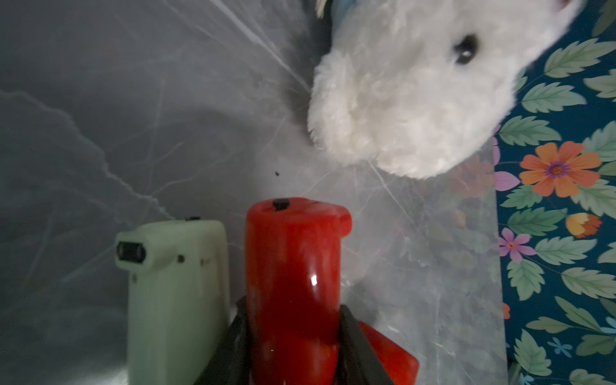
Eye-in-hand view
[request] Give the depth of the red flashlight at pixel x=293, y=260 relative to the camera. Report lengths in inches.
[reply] 2.6 in
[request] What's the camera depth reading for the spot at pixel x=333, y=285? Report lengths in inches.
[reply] 2.8 in
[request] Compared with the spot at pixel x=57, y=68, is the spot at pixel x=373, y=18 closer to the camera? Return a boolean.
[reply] false
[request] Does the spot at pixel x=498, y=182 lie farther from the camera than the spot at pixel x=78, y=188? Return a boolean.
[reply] true
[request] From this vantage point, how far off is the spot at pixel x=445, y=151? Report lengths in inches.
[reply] 4.7 in
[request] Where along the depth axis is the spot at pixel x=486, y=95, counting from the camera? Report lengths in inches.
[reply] 4.1 in
